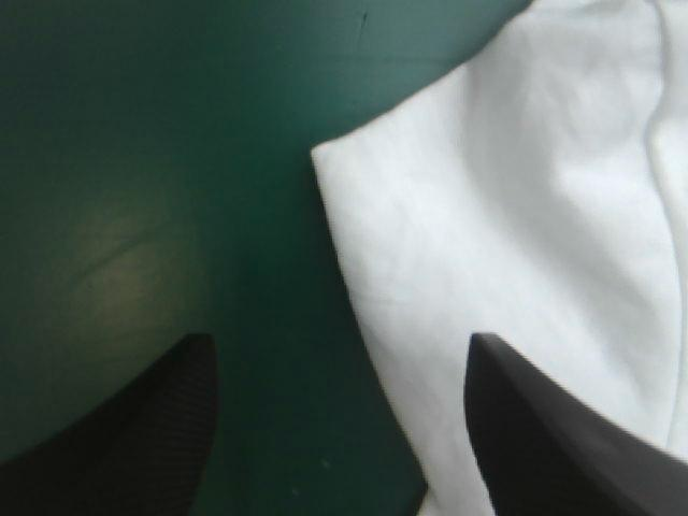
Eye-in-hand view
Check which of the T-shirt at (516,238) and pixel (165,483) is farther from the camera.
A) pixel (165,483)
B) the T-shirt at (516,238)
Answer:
B)
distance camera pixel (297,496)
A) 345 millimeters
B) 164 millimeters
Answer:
B)
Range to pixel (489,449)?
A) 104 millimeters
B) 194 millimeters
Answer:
A)
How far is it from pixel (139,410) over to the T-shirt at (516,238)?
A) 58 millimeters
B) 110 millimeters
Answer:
B)
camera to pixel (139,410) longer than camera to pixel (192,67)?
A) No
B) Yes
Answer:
A)
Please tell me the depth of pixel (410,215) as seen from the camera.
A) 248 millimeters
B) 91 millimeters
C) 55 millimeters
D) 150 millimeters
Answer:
D)
